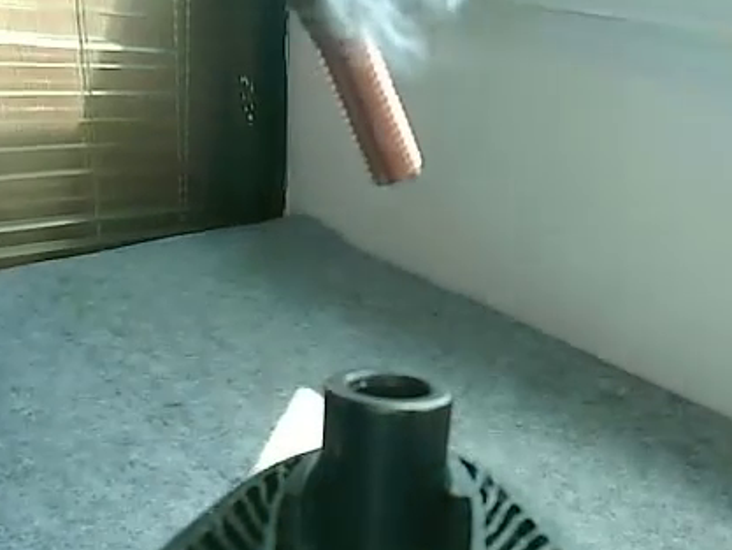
Q1. Pick the nearer of pixel <394, 405> and pixel <150, 211>.
A1. Pixel <394, 405>.

Q2. How far is it from pixel <617, 141> over to the black sleeve located at <376, 498>, in cm? Roughly is fine.
A2. About 48 cm.

Q3. Pixel <278, 18> or the black sleeve located at <376, 498>: which one is farther away from the camera?
A3. The farther one is pixel <278, 18>.

Q4. Depth to pixel <380, 475>, please. Measure in cm. Roughly is fine.
A4. Close to 11 cm.

Q5. Work out how far pixel <617, 141> is from the camera's viewpoint. Measure in cm. Roughly is fine.
A5. Approximately 54 cm.

Q6. I'd like the distance from the camera to pixel <51, 505>. Measure in cm. Roughly is fine.
A6. Pixel <51, 505> sits about 41 cm away.

